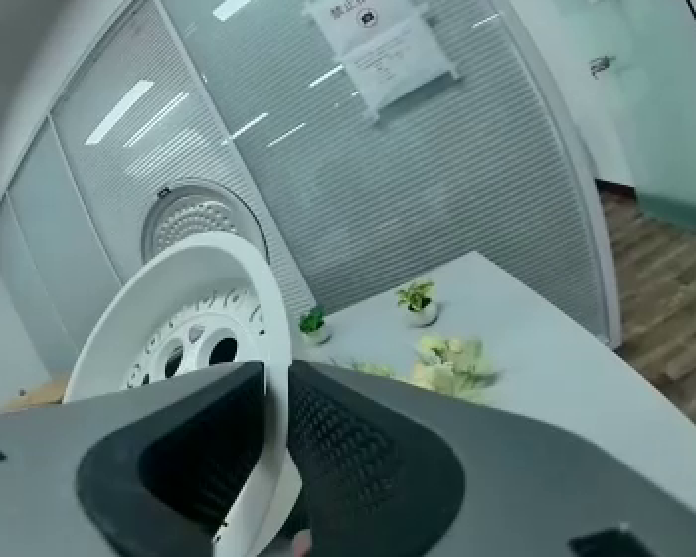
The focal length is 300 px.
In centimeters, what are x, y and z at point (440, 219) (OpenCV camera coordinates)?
(33.2, -19.9, 106.6)

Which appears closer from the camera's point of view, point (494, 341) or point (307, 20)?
point (494, 341)

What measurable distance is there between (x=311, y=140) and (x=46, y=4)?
2.05m

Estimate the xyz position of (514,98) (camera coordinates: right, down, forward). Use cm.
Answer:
(58.7, -56.2, 86.9)

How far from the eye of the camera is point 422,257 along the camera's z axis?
112.9 centimetres

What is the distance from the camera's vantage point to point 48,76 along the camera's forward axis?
38.39 inches

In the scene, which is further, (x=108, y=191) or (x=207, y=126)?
(x=108, y=191)

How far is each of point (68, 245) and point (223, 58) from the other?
1640mm

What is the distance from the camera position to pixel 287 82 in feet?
3.03

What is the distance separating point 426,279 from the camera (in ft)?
2.78

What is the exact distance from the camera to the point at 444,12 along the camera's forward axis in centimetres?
77.0

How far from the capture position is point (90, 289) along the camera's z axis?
1540mm

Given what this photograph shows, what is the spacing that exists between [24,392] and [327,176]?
2.51 meters

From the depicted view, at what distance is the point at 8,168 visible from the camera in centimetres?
129.4

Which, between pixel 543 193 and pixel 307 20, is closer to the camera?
pixel 307 20

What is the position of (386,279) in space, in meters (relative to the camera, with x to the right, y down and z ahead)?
(0.148, 0.005, 1.181)

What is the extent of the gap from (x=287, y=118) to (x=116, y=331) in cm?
101.1

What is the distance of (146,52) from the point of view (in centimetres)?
90.6

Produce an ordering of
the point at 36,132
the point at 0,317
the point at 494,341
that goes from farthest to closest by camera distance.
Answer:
the point at 0,317 → the point at 36,132 → the point at 494,341

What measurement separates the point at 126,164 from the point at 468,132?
1.53m

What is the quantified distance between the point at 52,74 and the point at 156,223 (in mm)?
1856

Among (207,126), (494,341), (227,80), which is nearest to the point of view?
(494,341)

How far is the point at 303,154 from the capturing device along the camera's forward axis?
1.03m
